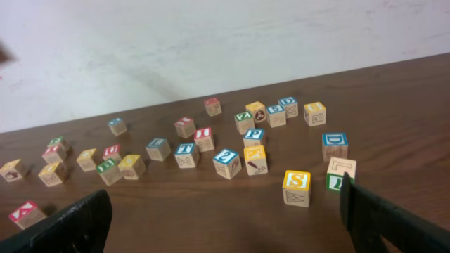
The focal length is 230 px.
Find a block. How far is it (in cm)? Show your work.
Pixel: (297, 178)
Endpoints: (296, 171), (296, 205)
Size in pixels = 205 - 171 = 34 px
Actual size ≈ 4.1 cm
Depth = focal length × actual size / size in pixels = 230 × 4.1 / 34 = 27.7 cm
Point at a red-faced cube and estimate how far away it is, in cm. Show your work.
Pixel: (204, 140)
Endpoints: (201, 129), (206, 151)
Size in pixels = √((206 - 201)² + (151 - 129)²) = 23 px
Actual size ≈ 3.9 cm
Depth = focal length × actual size / size in pixels = 230 × 3.9 / 23 = 39.0 cm
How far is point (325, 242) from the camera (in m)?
0.234
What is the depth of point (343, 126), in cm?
39.0
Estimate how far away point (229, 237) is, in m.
0.263
